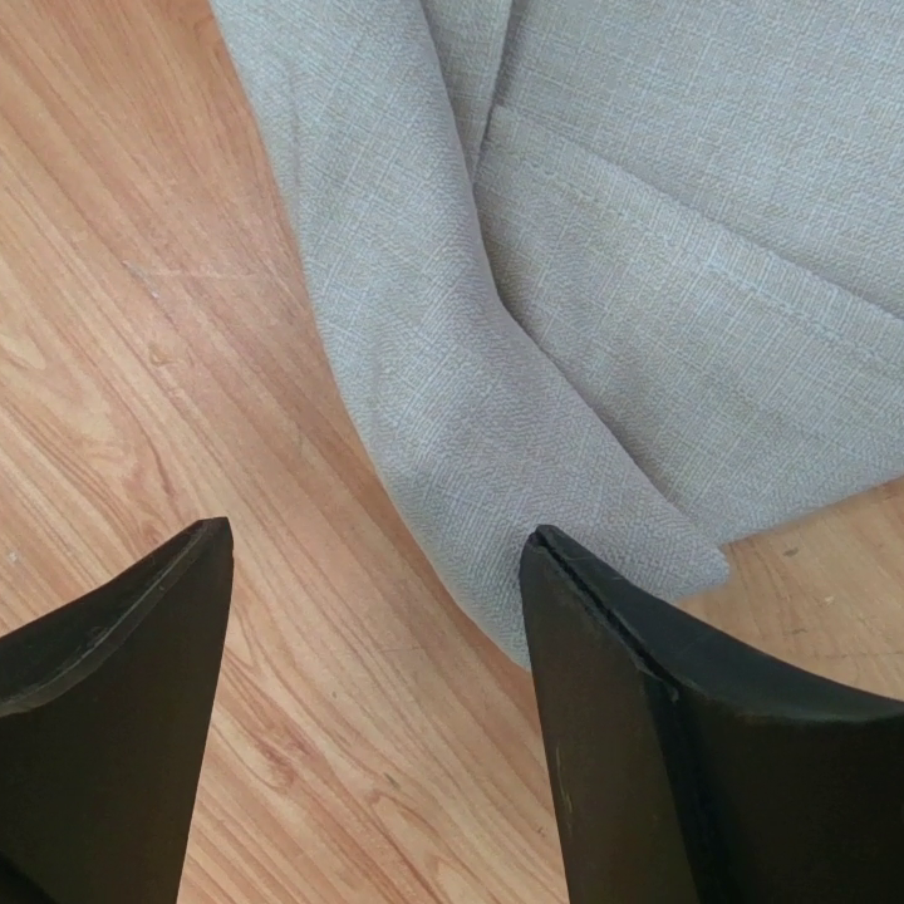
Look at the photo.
Is the gripper more to the left than the cloth at x=740, y=249 is? yes
How far does the cloth at x=740, y=249 lie from the point of view of this shot in millimeters? Tell me briefly. The camera is 180 mm from the cloth at x=740, y=249.
